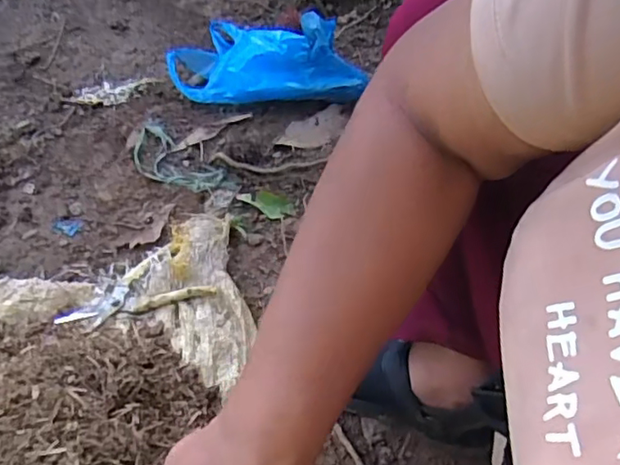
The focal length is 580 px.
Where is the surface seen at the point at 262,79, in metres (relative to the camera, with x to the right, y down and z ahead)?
(-0.073, -0.235, 0.901)

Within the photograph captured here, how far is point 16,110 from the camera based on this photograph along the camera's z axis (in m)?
0.927

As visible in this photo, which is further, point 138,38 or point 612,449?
point 138,38

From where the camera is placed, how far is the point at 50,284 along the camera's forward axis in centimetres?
71.8

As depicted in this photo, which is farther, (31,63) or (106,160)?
(31,63)

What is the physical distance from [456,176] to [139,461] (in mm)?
392

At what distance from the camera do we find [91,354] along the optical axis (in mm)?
582

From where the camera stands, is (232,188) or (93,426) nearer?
(93,426)

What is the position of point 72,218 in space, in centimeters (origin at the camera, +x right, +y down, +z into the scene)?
(-32.3, -1.8, 80.5)

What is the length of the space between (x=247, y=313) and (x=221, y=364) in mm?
70

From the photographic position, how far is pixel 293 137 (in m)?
0.890

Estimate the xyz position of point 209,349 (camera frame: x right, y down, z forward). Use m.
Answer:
(-0.115, 0.134, 0.671)

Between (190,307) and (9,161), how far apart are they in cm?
37.4

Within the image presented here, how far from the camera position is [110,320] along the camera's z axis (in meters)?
0.696

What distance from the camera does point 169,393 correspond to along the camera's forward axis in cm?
60.6

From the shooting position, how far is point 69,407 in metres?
0.531

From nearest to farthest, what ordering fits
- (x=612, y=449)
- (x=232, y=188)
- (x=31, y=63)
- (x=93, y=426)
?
(x=612, y=449), (x=93, y=426), (x=232, y=188), (x=31, y=63)

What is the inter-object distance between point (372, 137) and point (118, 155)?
665 millimetres

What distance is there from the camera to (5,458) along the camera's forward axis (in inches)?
19.10

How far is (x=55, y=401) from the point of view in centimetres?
53.1

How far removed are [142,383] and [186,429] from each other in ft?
0.213

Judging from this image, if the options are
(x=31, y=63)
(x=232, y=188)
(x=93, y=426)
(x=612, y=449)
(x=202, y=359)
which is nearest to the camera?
(x=612, y=449)

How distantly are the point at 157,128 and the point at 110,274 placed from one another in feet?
0.850
